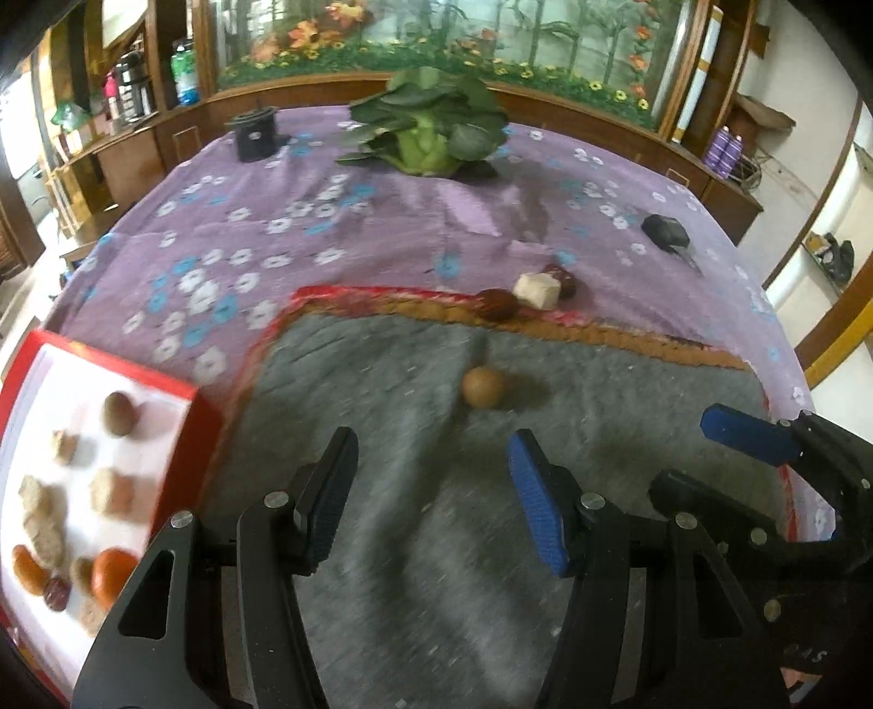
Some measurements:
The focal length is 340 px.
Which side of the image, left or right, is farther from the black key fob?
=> Left.
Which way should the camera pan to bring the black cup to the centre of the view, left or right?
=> Left.
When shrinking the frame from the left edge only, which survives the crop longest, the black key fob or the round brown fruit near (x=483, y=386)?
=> The black key fob.
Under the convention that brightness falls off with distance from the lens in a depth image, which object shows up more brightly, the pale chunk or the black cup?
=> The pale chunk.
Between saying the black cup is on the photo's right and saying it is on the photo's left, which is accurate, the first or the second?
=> The second.
